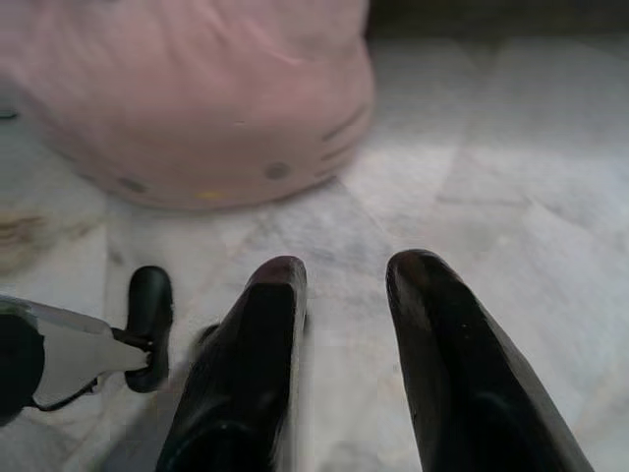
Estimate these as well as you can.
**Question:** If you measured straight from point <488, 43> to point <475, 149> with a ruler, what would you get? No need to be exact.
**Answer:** The estimated distance from point <475, 149> to point <488, 43> is 301 mm.

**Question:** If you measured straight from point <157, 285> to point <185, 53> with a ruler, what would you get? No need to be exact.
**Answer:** The estimated distance from point <185, 53> to point <157, 285> is 379 mm.

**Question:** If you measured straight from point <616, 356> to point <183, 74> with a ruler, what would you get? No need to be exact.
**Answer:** The estimated distance from point <183, 74> to point <616, 356> is 728 mm.

